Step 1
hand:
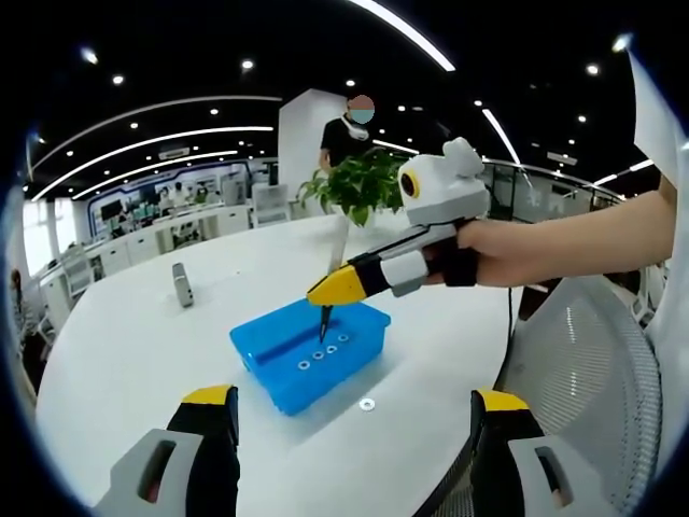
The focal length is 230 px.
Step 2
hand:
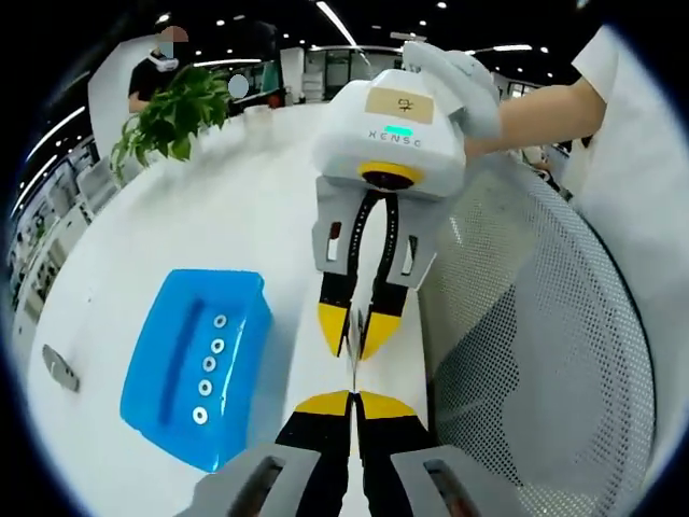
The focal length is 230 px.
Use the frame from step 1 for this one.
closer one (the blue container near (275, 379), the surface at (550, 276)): The surface at (550, 276)
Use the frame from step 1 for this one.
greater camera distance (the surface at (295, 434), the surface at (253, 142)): The surface at (253, 142)
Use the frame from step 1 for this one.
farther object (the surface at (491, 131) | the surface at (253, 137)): The surface at (253, 137)
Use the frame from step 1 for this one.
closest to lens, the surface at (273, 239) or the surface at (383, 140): The surface at (273, 239)
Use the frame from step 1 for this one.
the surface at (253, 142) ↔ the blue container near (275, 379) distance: 6.17 metres
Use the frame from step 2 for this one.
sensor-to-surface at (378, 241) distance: 0.29 metres
